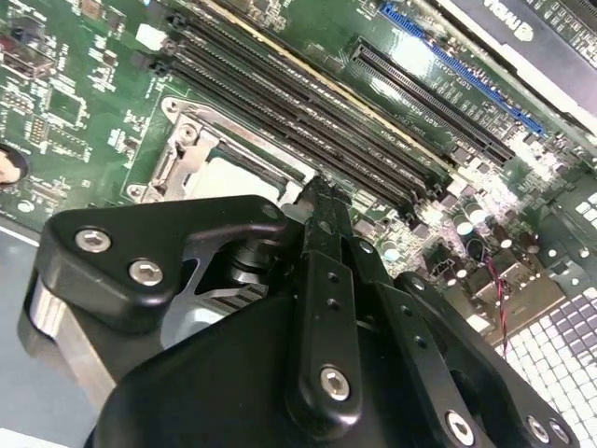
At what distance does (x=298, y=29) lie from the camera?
0.154 m

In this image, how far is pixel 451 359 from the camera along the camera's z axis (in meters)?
0.097

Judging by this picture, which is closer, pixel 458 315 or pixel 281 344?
pixel 281 344

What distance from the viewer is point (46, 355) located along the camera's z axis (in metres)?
0.077

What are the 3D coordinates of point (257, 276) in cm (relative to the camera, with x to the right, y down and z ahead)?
(-1.1, 1.6, 10.9)

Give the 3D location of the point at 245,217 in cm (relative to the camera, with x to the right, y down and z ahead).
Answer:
(-1.4, -0.1, 10.2)

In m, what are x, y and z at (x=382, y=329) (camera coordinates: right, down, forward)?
(0.021, 0.025, 0.088)

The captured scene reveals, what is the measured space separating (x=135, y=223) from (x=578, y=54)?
113 mm

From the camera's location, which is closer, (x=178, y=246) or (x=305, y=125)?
(x=178, y=246)

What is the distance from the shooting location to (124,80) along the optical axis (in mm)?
170

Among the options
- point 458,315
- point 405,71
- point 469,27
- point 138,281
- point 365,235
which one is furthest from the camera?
point 365,235

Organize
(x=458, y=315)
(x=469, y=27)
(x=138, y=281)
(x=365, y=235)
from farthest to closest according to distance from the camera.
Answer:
(x=365, y=235)
(x=458, y=315)
(x=469, y=27)
(x=138, y=281)

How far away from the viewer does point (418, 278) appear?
0.120 meters

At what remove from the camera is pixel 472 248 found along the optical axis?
0.665 feet

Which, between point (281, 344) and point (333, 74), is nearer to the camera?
point (281, 344)

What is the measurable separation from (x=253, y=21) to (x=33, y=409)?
305mm

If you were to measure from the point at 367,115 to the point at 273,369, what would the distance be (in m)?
0.134

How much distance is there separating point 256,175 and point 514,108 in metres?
0.120

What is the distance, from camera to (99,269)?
0.214 feet

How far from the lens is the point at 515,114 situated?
0.522ft

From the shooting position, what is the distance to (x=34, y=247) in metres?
0.218

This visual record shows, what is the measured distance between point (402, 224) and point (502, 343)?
0.085 meters

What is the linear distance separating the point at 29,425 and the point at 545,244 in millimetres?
371
